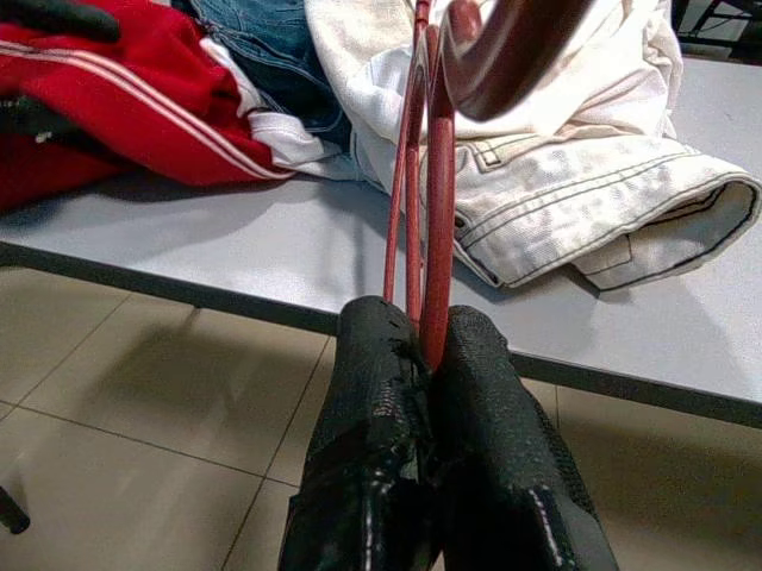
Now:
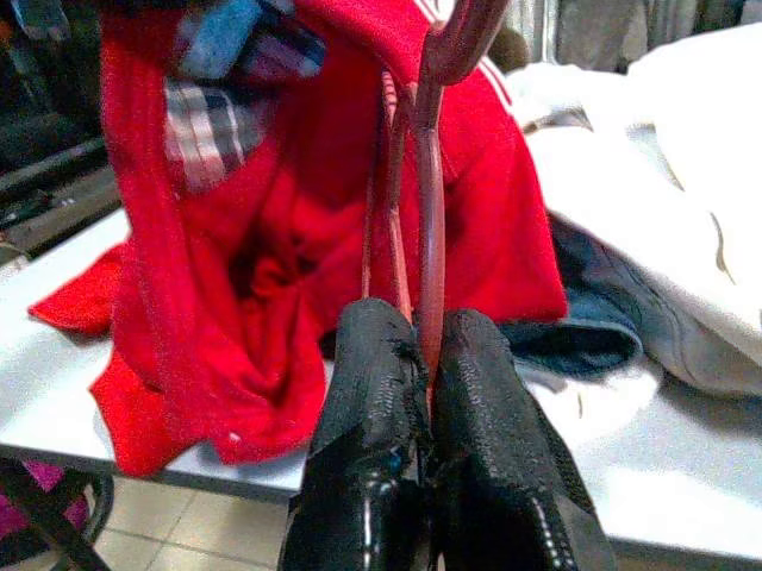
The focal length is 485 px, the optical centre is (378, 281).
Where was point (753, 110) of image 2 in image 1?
out of view
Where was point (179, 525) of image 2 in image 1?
[29, 380]
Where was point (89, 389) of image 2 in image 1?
out of view
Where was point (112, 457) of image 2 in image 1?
out of view
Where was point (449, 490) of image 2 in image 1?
on the gripper
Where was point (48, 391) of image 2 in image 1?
out of view
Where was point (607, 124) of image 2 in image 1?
out of view
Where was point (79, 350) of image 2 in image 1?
out of view
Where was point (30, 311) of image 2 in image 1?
out of view
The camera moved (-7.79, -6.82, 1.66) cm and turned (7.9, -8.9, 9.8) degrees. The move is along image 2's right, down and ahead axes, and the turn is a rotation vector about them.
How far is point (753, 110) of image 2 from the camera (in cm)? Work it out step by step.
Match in image 1: out of view, so can't triangulate
Depth ≈ 28.6 cm
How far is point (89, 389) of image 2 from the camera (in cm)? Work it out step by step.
Match in image 1: out of view, so can't triangulate
Depth ≈ 35.3 cm
